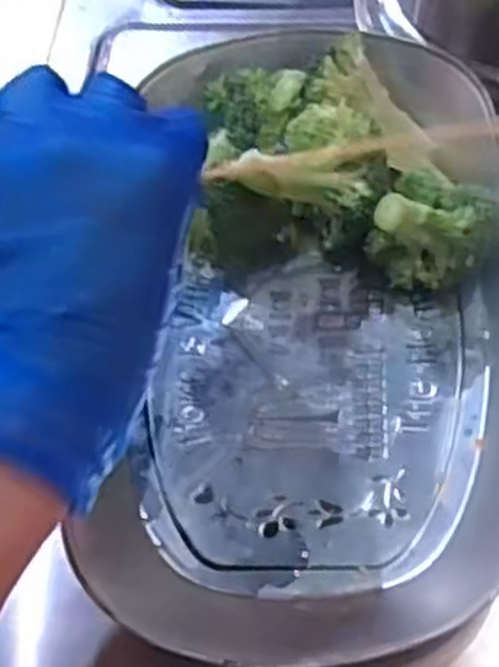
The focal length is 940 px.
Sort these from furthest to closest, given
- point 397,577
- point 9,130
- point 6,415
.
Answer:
point 397,577 → point 9,130 → point 6,415

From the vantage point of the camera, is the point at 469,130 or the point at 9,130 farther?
the point at 469,130

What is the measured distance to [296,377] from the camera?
345mm

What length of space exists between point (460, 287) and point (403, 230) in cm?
4.0

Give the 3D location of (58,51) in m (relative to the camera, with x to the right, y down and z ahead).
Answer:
(-0.084, -0.125, 0.440)

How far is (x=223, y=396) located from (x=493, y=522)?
0.351ft

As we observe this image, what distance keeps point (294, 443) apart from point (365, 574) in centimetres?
5.5

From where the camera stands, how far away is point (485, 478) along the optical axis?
12.25 inches

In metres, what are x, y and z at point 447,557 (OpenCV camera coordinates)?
(0.065, 0.074, 0.300)

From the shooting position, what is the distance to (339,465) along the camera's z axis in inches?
12.79

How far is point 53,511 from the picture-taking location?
0.810 feet

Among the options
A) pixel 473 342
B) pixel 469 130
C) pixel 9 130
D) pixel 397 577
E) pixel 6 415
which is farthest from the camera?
pixel 469 130

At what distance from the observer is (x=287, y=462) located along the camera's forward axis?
1.077 feet

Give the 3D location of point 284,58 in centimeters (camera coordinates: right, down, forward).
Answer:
(1.5, -10.9, 38.6)

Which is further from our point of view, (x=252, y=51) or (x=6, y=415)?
(x=252, y=51)

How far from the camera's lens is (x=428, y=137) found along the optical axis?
0.37 metres

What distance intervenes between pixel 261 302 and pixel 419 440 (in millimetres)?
83

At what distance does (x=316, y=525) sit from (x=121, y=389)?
97 mm

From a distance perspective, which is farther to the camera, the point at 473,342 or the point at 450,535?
the point at 473,342

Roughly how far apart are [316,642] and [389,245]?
149mm

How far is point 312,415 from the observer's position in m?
0.34

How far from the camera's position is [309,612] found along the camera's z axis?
295 millimetres

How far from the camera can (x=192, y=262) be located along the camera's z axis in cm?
36.9
